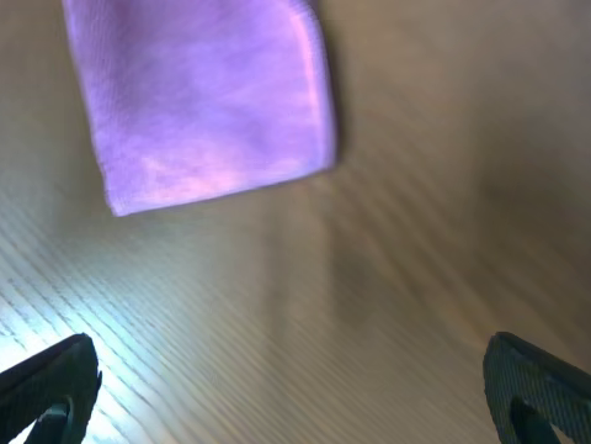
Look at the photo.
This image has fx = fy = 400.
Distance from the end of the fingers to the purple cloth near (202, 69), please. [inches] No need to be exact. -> 7in
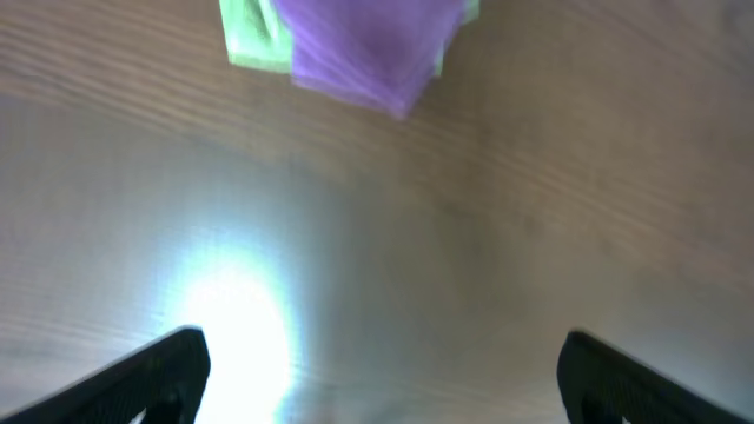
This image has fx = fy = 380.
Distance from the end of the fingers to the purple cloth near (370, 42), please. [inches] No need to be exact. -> 8in
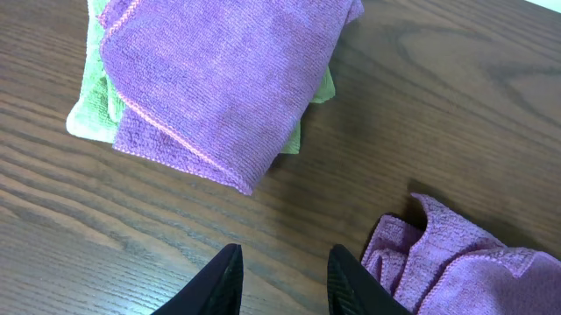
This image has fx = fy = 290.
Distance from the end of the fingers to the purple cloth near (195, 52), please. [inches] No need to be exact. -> 5in
